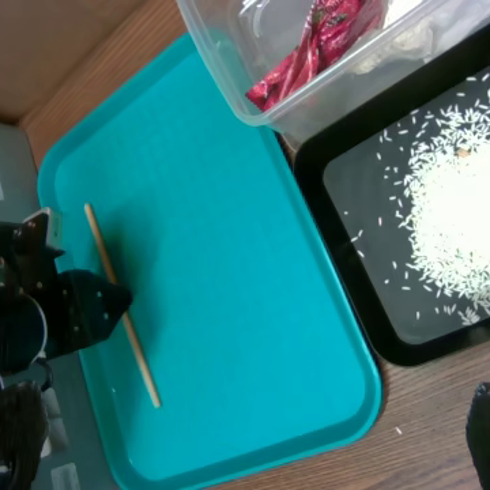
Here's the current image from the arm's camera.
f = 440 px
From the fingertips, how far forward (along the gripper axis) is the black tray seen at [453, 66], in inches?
10.8
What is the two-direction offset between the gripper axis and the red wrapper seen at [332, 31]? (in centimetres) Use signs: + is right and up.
[+5.5, +7.8]
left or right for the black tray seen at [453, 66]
right
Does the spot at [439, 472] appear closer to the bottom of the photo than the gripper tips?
yes
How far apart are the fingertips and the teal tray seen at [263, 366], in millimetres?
309
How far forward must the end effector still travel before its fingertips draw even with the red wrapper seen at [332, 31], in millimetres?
285
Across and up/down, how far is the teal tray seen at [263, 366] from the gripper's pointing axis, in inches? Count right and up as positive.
[+0.2, -7.6]
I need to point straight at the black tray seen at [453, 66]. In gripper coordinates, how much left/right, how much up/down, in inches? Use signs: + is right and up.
[+5.6, +2.2]
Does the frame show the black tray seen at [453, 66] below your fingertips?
no
